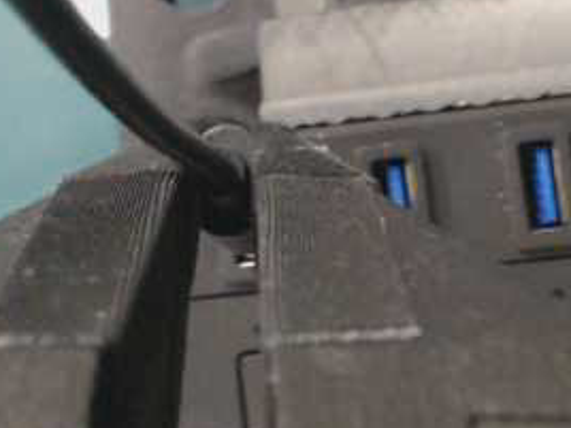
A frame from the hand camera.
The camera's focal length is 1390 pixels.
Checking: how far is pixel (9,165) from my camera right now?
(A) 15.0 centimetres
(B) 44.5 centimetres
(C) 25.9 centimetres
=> (C) 25.9 centimetres
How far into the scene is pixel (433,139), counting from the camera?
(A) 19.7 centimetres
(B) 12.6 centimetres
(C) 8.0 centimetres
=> (A) 19.7 centimetres
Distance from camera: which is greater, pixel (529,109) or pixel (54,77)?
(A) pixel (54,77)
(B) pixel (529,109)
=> (A) pixel (54,77)
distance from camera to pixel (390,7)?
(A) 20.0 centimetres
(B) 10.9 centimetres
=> (A) 20.0 centimetres
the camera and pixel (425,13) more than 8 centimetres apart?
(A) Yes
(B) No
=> (A) Yes
